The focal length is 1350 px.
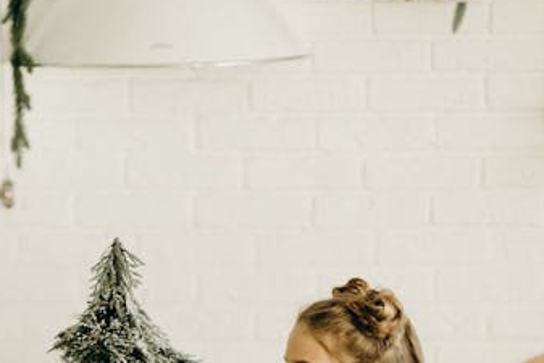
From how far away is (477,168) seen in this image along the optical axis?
3218 mm

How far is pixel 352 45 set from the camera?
3.17 metres

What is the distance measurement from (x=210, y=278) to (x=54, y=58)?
34.8 inches

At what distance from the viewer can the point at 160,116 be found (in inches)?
124

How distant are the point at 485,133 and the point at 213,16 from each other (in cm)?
100

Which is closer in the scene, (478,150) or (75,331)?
(75,331)

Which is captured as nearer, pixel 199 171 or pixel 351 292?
pixel 351 292

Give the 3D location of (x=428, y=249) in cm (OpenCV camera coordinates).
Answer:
(37, 16, 322)

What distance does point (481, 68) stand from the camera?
3.20 meters

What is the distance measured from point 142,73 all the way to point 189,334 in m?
0.63

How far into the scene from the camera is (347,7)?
125 inches

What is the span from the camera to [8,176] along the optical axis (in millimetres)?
3142

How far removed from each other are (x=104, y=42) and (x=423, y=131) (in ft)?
3.40

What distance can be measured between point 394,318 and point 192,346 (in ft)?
3.98

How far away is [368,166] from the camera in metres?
3.20

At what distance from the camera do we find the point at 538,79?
127 inches

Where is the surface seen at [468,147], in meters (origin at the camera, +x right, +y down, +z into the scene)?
(0.46, -0.08, 3.21)

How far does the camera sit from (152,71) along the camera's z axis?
315cm

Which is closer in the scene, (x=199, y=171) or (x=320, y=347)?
(x=320, y=347)

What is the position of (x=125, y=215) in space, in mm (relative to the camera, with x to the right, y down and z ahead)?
(-346, 80, 3159)

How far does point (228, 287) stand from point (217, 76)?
19.7 inches
